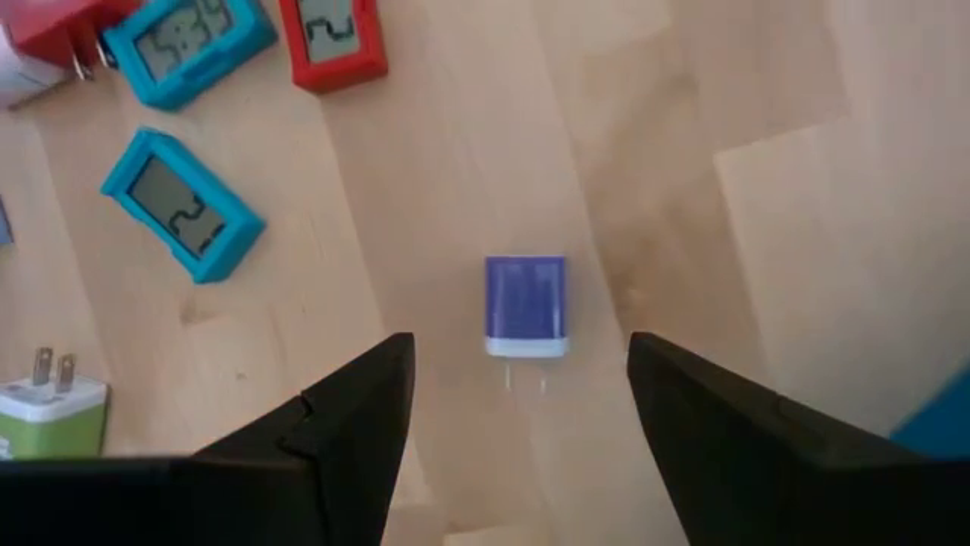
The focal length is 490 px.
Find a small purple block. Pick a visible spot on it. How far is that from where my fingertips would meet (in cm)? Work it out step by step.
Where the fingertips would meet: pixel (531, 354), depth ≈ 10.9 cm
Small purple block: pixel (526, 301), depth ≈ 17.0 cm
Ahead = object depth - fingertip depth = 17.0 - 10.9 = 6.1 cm
Right of the fingertips ≈ 0.4 cm
Down from the fingertips ≈ -0.8 cm
Distance = √(ahead² + right² + down²) = √(6.1² + 0.4² + (-0.8)²) = 6.2 cm
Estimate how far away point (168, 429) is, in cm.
22.5
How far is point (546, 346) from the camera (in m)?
0.168
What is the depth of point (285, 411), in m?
0.068
